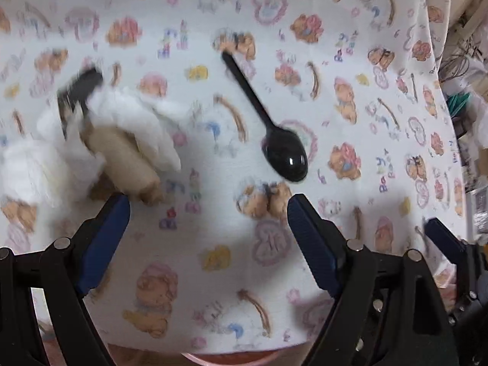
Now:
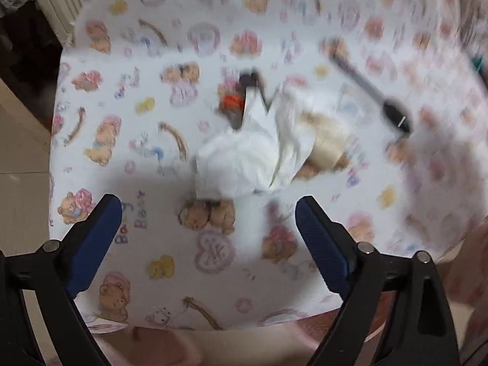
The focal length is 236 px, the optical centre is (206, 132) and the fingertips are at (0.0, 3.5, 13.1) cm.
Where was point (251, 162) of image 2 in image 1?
[40, 174]
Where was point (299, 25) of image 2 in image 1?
[193, 13]
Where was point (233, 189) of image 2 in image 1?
[29, 196]
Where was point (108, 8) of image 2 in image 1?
out of view
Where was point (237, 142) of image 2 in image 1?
[29, 150]
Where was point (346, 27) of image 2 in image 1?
[262, 20]
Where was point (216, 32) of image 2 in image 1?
[94, 17]
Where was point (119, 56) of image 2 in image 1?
[16, 36]
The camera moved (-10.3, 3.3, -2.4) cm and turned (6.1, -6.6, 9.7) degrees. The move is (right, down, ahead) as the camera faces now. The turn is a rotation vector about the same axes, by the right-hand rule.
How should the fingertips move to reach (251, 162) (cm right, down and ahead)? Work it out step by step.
In image 1: (40, 174)
Lens distortion: too large to triangulate
Estimated depth ≈ 13.8 cm
Right of the camera = (x − centre x) × depth / focal length = (251 − 206) × 13.8 / 236 = 2.6 cm
Down from the camera = (y − centre y) × depth / focal length = (162 − 132) × 13.8 / 236 = 1.8 cm
Offset = (right, down, depth) − fingertips = (2.6, 1.8, 13.8) − (0.0, 3.5, 13.1) = (2.6, -1.7, 0.7) cm
Between the fingers? maybe
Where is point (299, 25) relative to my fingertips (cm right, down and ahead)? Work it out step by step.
In image 1: (193, 13)
Lens distortion: too large to triangulate
Estimated depth ≈ 21.7 cm
Right of the camera ≈ 9.8 cm
Down from the camera ≈ -11.2 cm
Offset = (right, down, depth) − fingertips = (9.8, -11.2, 21.7) − (0.0, 3.5, 13.1) = (9.8, -14.7, 8.6) cm
Between the fingers? no
